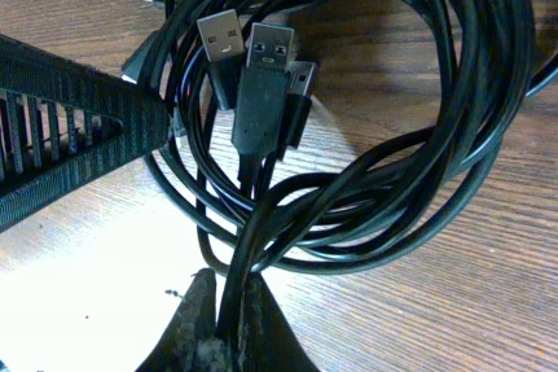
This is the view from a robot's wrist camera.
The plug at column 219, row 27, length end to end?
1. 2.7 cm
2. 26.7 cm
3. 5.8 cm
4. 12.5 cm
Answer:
1.
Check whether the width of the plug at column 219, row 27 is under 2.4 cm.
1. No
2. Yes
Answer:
2.
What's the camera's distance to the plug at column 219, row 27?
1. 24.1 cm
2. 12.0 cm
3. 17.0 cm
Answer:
2.
